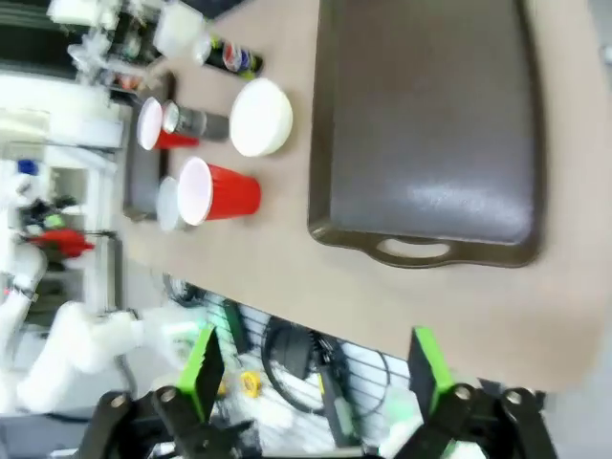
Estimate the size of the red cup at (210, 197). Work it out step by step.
Actual size ≈ 13.0 cm
Endpoints: (178, 185), (253, 213)
Apparent size = sqrt((253 - 178)^2 + (213 - 185)^2) = 80 px
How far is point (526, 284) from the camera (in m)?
0.290
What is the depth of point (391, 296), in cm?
39.5
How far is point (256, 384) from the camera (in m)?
0.786
